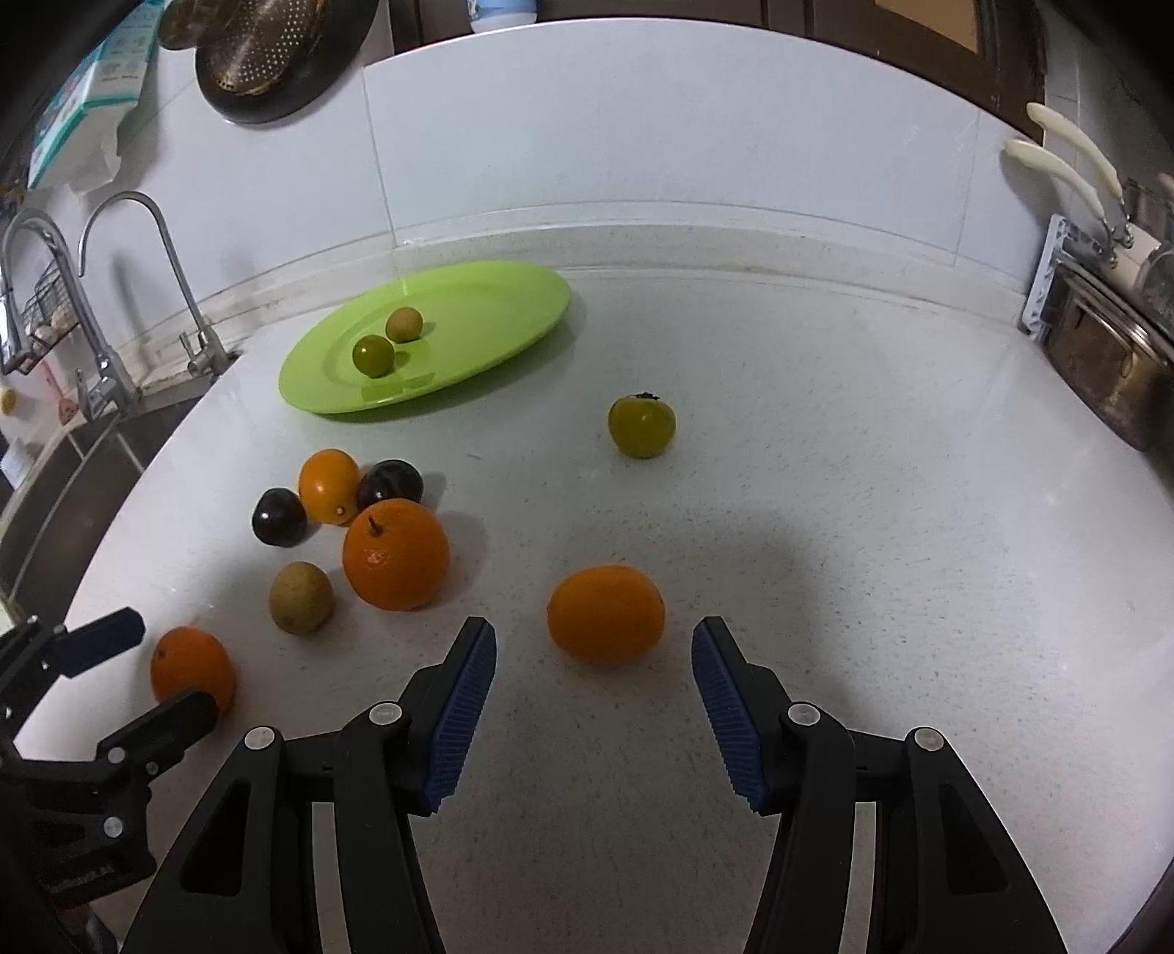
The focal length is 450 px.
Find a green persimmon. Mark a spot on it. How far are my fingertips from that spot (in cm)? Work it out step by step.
Where the fingertips would meet: pixel (596, 629), depth ≈ 12.9 cm
Green persimmon: pixel (640, 424), depth ≈ 18.9 cm
Forward = object depth - fingertip depth = 18.9 - 12.9 = 6.0 cm
Right of the fingertips ≈ 1.9 cm
Down from the fingertips ≈ -7.0 cm
Total distance = sqrt(forward^2 + right^2 + down^2) = sqrt(6.0^2 + 1.9^2 + (-7.0)^2) = 9.4 cm
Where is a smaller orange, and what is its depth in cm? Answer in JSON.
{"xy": [607, 613], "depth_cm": 12.6}
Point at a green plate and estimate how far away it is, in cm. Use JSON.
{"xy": [483, 323], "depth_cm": 29.7}
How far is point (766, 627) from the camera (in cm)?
14.7
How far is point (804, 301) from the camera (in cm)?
32.1
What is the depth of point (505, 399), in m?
0.241
